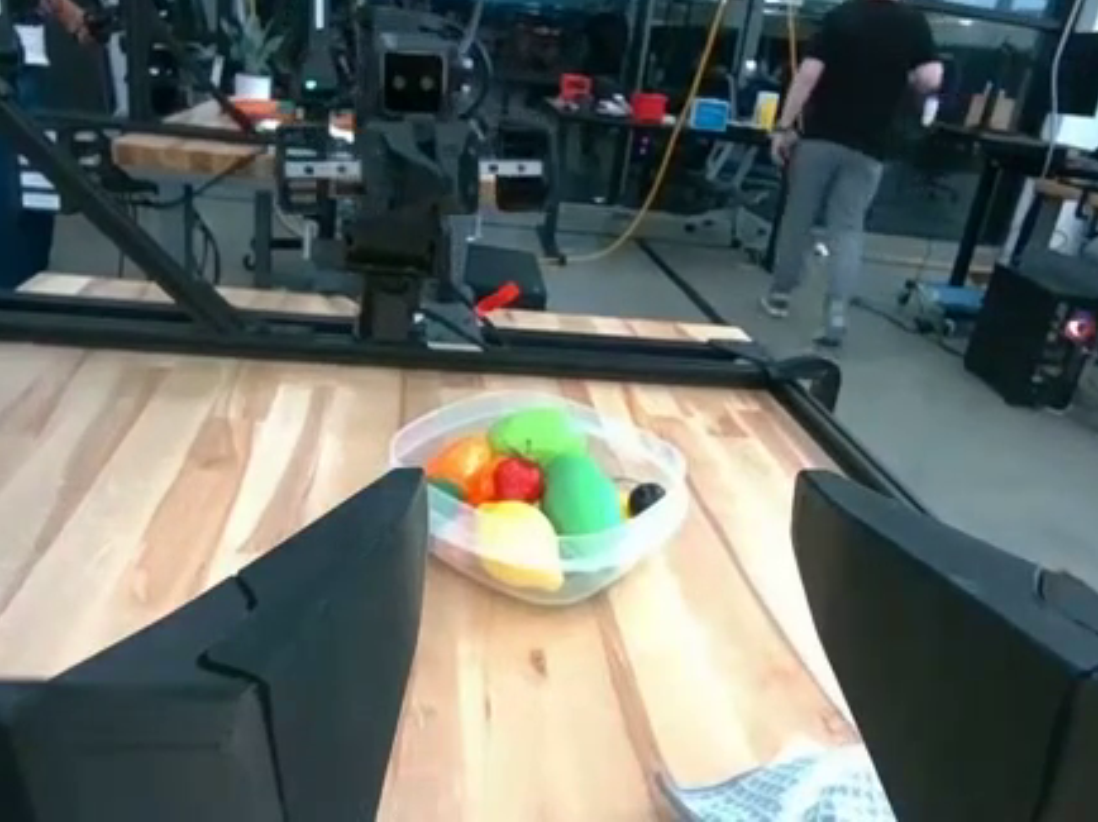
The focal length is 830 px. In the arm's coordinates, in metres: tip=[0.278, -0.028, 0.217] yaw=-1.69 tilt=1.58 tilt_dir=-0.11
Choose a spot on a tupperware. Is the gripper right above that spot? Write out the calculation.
Tupperware: at (540, 507)
Going straight down, the gripper lands: below the picture
Offset right in the picture: about 0.002 m
Offset up in the picture: about 0.327 m
Picture right, in the arm's axes = (cos(yaw), sin(yaw)) = (cos(-1.69), sin(-1.69)) = (-0.119, -0.993)
Picture up, in the arm's axes = (-sin(yaw), cos(yaw)) = (0.993, -0.119)
Move = offset right * picture right + offset up * picture up = 0.002 * (-0.119, -0.993) + 0.327 * (0.993, -0.119) = (0.324, -0.041) m
New position = tip + move = (0.278, -0.028) + (0.324, -0.041) = (0.602, -0.069) m
Distance to move = sqrt(0.324^2 + (-0.041)^2) = 0.327 m
Lined up (within 0.02 m)? 0.327 >= 0.02, so no
